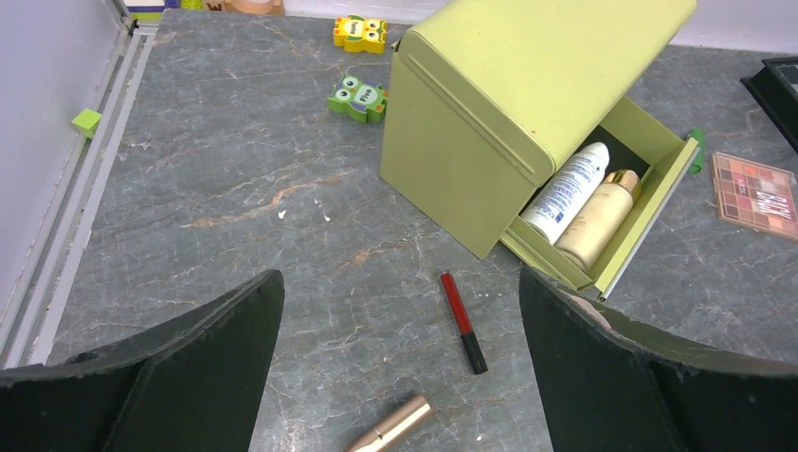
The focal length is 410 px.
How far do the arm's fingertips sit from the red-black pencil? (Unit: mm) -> 258
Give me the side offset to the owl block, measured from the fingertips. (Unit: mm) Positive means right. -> -53
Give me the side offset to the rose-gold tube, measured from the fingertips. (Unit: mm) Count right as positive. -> -12
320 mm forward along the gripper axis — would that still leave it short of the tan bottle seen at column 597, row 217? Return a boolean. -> false
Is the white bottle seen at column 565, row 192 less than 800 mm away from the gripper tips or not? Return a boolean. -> true
